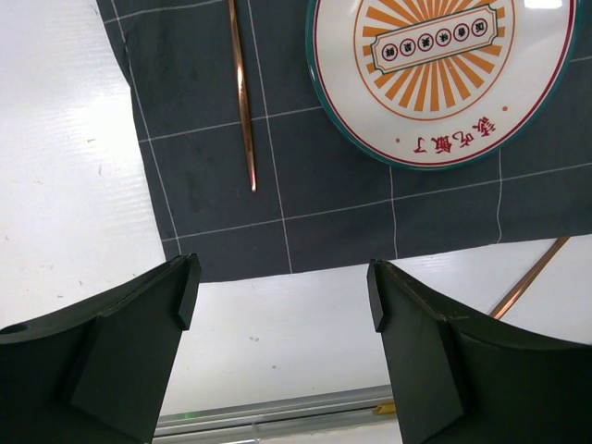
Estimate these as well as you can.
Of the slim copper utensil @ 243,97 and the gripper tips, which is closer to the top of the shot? the slim copper utensil @ 243,97
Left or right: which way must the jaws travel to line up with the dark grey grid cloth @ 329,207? right
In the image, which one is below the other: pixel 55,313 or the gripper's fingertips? pixel 55,313
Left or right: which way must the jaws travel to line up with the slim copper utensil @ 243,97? left
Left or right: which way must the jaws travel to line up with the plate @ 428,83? right
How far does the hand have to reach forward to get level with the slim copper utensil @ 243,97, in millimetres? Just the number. 178
